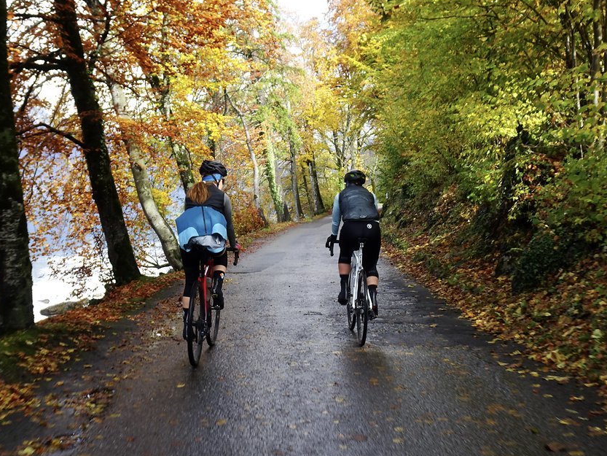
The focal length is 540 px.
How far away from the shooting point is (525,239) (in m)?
9.92

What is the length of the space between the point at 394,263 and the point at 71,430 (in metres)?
11.7

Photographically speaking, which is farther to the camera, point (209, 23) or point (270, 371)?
point (209, 23)

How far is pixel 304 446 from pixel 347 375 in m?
1.79

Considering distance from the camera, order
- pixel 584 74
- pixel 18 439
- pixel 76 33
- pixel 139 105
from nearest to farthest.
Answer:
pixel 18 439 < pixel 584 74 < pixel 76 33 < pixel 139 105

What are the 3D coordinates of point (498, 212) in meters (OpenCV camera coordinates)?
(4.15, -0.32, 11.46)

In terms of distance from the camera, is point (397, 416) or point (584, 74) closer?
point (397, 416)

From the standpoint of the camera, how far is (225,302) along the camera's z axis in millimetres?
10400

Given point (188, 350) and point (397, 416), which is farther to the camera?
point (188, 350)

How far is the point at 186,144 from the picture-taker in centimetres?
1592

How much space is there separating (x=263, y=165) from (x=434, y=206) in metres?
20.7

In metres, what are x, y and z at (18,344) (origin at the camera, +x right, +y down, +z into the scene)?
(-3.66, 1.49, 6.86)

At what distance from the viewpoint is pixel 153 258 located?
26.1 m

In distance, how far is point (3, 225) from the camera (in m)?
7.38

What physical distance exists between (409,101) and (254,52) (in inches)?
601

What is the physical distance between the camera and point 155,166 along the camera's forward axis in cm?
2087

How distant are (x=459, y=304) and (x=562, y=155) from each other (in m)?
3.77

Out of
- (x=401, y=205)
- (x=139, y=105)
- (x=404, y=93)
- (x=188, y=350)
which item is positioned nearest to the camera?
(x=188, y=350)

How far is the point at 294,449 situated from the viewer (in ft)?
13.1

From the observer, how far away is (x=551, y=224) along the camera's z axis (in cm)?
869

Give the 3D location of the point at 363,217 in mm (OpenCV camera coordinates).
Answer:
(819, -136, 7268)

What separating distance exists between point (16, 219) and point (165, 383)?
11.6 ft

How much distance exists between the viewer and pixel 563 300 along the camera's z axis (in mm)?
7291
